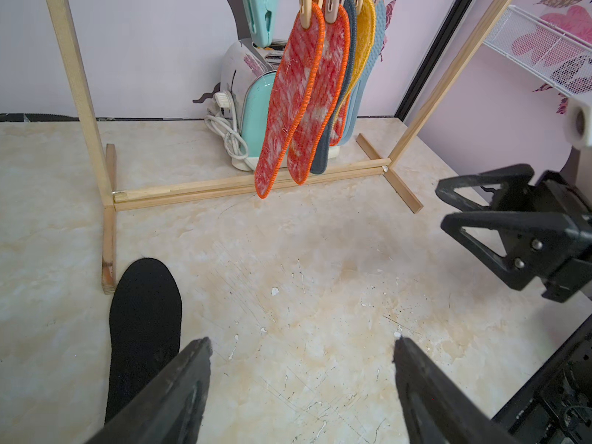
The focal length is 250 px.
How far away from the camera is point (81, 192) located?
400 mm

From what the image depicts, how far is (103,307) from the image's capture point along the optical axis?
315mm

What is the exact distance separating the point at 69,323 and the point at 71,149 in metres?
0.312

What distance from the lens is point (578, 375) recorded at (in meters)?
0.405

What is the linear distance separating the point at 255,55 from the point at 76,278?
1.399 ft

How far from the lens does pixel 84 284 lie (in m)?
0.324

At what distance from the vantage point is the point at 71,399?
262mm

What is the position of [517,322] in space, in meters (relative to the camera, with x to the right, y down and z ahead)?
(0.415, 0.176, 0.467)

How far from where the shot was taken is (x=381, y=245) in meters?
0.498

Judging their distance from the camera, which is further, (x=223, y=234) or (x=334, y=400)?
(x=223, y=234)

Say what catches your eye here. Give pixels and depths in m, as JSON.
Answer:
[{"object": "table", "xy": [324, 261], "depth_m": 0.441}, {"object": "toaster", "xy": [247, 96], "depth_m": 0.419}]

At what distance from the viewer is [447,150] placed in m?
0.840

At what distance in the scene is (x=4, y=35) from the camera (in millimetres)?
400

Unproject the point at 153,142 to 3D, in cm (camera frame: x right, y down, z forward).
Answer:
(-29.3, -15.5, 50.9)

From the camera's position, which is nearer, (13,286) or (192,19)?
(13,286)

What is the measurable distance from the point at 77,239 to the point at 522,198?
0.545 meters

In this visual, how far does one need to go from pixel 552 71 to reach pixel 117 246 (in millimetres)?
985

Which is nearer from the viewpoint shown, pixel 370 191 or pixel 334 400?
pixel 334 400
